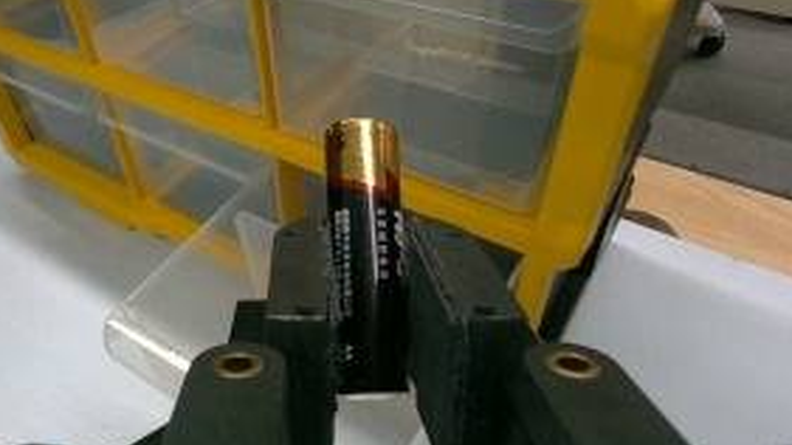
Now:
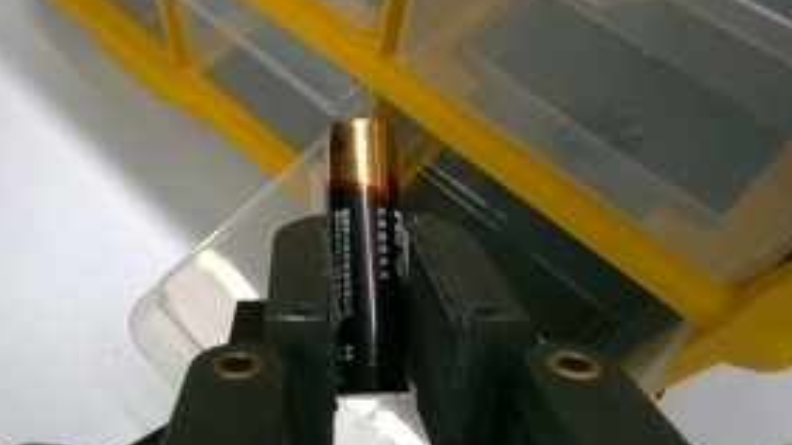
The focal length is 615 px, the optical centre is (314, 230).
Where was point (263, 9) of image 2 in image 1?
[188, 122]
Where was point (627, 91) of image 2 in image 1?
[415, 95]
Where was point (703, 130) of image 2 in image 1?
[464, 104]
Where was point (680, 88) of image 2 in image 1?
[440, 81]
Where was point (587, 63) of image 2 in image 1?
[388, 85]
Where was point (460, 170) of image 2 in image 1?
hidden
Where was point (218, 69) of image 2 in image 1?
[172, 195]
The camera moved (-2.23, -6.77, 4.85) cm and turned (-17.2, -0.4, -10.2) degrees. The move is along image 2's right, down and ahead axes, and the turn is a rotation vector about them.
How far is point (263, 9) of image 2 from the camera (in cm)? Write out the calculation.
In image 1: (188, 122)
Lens distortion: small
Corrected for the turn = (188, 122) rotated by (17.2, 0.4, 10.2) degrees = (220, -108)
Disparity in y = -108 - 9 = -117 px
Pixels from centre = -108 - 230 = -338 px
Depth = (focal length * move down - pixels from centre * move ahead) / disparity = (615 * (-6.77) - (-338) * 4.85) / (-117) = (-4163.55 - (-1639.3)) / (-117) = -2524.25 / (-117) = 21.6 cm
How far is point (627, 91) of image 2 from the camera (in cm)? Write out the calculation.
In image 1: (415, 95)
Lens distortion: small
Corrected for the turn = (415, 95) rotated by (17.2, 0.4, 10.2) degrees = (474, -94)
Disparity in y = -94 - 91 = -185 px
Pixels from centre = -94 - 230 = -324 px
Depth = (focal length * move down - pixels from centre * move ahead) / disparity = (615 * (-6.77) - (-324) * 4.85) / (-185) = (-4163.55 - (-1571.4)) / (-185) = -2592.15 / (-185) = 14.0 cm
